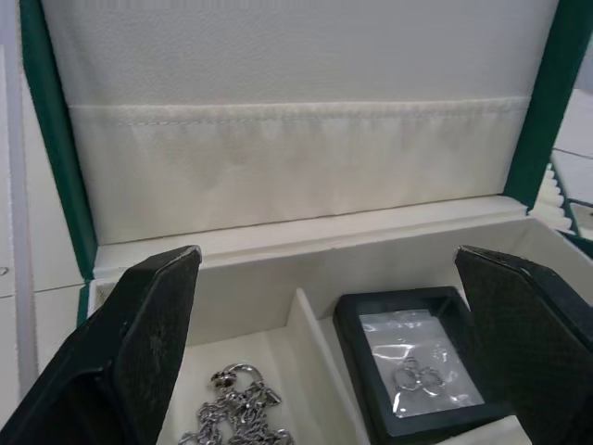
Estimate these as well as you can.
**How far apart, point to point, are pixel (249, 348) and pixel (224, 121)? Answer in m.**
Approximately 0.108 metres.

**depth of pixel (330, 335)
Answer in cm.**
18.9 centimetres from the camera.

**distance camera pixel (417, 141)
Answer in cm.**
Looks like 17.8 centimetres.

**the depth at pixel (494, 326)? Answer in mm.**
About 82 millimetres.

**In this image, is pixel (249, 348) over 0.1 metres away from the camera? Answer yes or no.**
yes

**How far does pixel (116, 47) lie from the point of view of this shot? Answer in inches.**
Around 4.8 inches.

